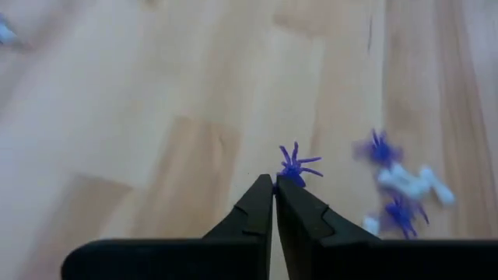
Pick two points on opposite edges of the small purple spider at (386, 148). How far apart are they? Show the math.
Real size ~ 2.6 cm
Edge pixels: (363, 142), (401, 153)
Size in the image = sqrt((401 - 363)**2 + (153 - 142)**2) = 40 px
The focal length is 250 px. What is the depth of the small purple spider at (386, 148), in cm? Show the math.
Distance = focal length * real size / size in the image = 250 * 2.6 / 40 = 16.2 cm
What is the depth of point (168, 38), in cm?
17.6
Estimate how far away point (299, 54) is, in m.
0.184
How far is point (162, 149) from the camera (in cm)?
14.8
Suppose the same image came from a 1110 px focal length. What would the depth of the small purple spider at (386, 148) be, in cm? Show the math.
Distance = focal length * real size / size in the image = 1110 * 2.6 / 40 = 72.2 cm
